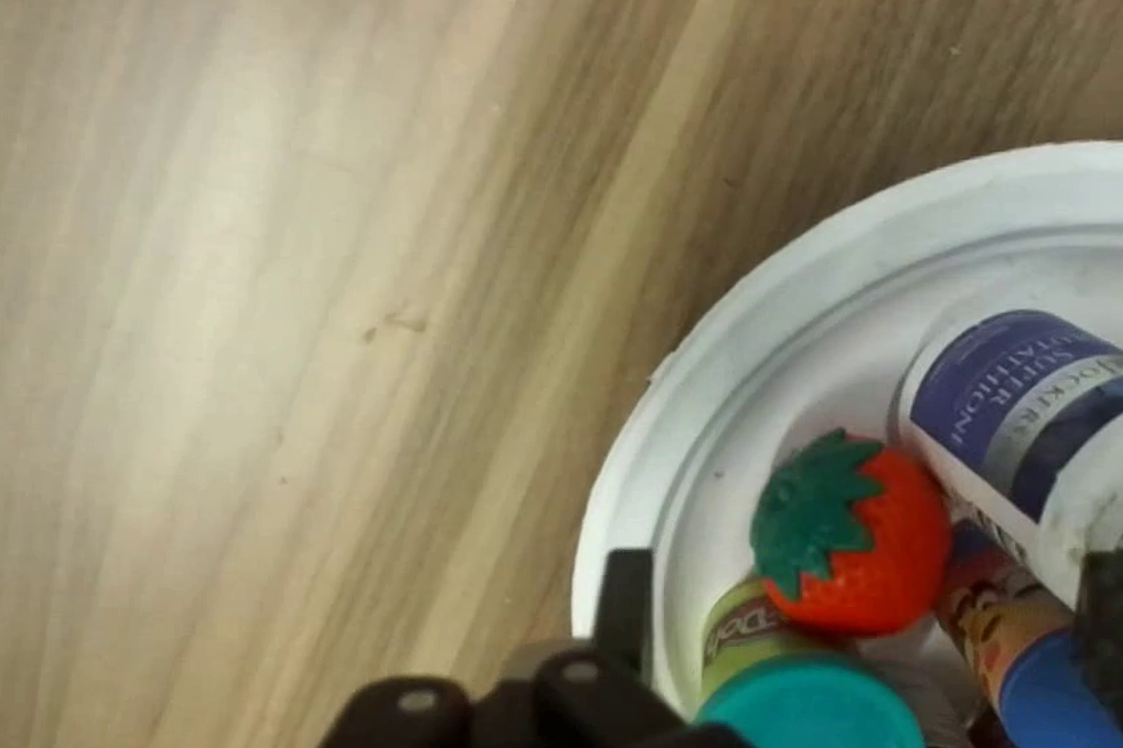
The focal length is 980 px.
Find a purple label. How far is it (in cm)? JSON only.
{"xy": [1031, 382], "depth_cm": 18.4}
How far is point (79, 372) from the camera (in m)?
0.212
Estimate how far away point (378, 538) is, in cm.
23.5
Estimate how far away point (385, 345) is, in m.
0.216
